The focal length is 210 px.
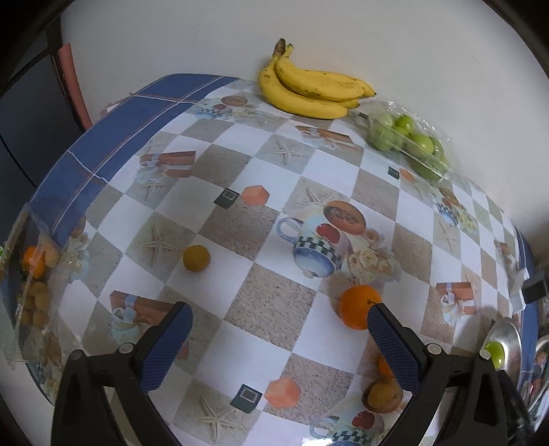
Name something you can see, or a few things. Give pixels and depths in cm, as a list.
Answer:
- brownish fruit (381,394): 13.3 cm
- small yellow fruit (195,258): 17.4 cm

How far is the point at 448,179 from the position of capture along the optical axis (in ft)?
0.830

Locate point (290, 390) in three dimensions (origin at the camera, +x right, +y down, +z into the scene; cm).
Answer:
(1.1, 12.9, 14.9)

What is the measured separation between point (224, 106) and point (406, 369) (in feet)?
1.362

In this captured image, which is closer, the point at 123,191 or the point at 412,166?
the point at 123,191

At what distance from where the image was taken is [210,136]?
0.887ft

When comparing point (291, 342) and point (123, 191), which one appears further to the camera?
point (123, 191)

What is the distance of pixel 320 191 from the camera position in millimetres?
242

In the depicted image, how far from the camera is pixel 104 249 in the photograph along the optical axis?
184 millimetres

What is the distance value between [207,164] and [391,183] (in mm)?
253

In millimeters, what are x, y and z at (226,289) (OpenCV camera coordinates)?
(-47, 43, 185)

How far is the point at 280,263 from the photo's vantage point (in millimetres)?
200

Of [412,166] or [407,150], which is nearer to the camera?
[407,150]

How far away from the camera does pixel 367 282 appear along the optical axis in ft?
0.655

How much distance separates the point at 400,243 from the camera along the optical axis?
224 mm

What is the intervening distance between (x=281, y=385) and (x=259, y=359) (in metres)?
0.030

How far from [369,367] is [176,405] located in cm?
18.3

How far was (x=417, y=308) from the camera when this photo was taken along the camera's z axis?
19.0 cm
